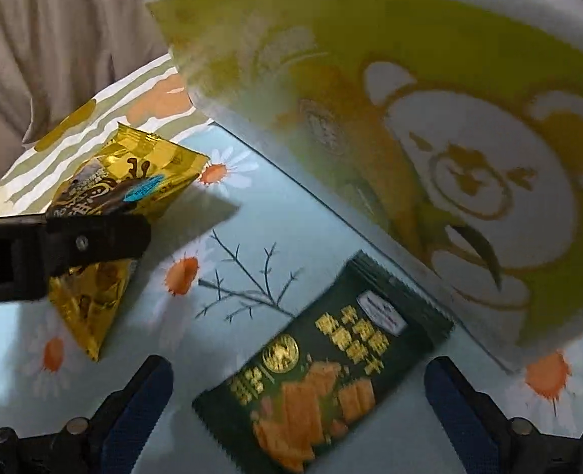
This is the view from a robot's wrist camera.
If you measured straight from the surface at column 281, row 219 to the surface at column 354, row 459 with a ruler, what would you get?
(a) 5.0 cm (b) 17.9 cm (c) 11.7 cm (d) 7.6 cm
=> c
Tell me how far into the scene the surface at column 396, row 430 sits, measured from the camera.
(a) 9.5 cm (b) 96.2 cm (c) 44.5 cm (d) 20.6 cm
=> a
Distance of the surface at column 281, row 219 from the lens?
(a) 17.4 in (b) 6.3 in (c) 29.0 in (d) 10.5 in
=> b
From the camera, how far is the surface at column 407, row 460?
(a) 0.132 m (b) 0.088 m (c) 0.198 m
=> b
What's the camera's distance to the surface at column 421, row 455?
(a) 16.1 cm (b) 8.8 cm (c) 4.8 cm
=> b
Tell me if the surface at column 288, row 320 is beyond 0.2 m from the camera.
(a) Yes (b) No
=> b
